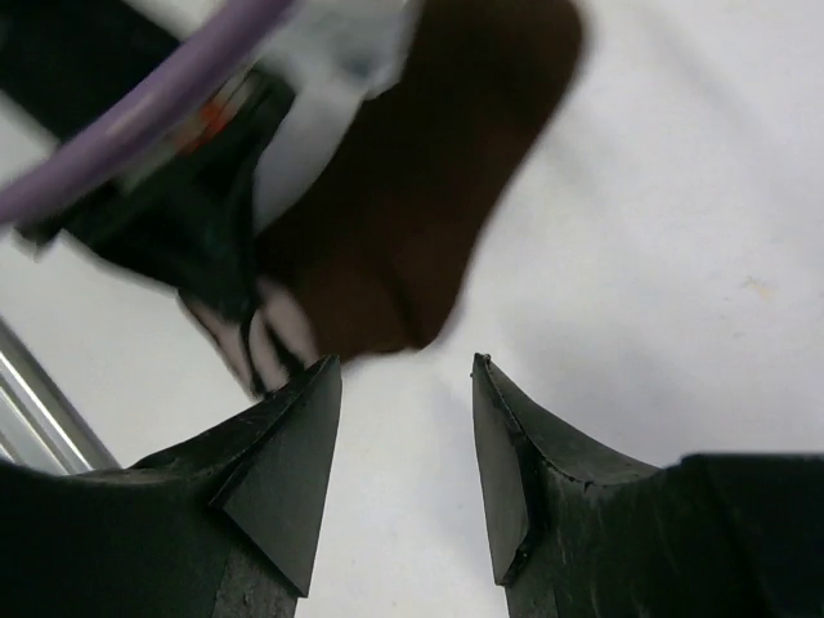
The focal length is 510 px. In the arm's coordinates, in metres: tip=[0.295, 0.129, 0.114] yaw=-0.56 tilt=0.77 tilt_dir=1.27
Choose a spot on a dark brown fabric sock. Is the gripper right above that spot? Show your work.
Dark brown fabric sock: at (370, 251)
Where the gripper would land: (464, 316)
Gap right in the image ≈ -0.048 m
Gap up in the image ≈ 0.032 m
Image right, in the arm's axes = (cos(yaw), sin(yaw)) = (cos(-0.56), sin(-0.56)) = (0.847, -0.531)
Image up, in the arm's axes = (-sin(yaw), cos(yaw)) = (0.531, 0.847)
Move = gap right × image right + gap up × image up = -0.048 × (0.847, -0.531) + 0.032 × (0.531, 0.847) = (-0.024, 0.053) m
New position = tip + move = (0.295, 0.129) + (-0.024, 0.053) = (0.271, 0.182) m
Length of the move = √((-0.024)² + 0.053²) = 0.058 m
Lined up (within 0.02 m)? 0.058 ≥ 0.02, so no
